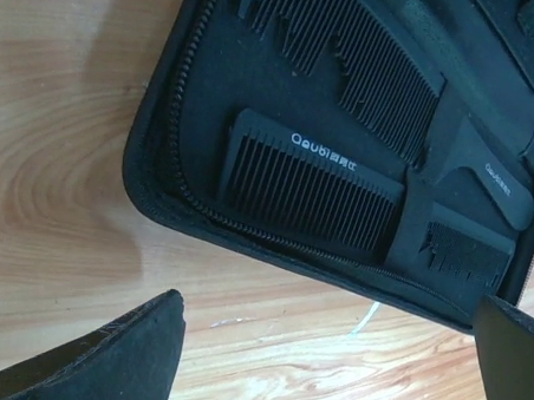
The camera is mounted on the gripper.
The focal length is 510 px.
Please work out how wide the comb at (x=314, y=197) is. My estimate is 32 millimeters.
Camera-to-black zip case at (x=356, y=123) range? Maybe 171 millimeters.
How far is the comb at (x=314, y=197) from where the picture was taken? It's about 168 millimeters away.
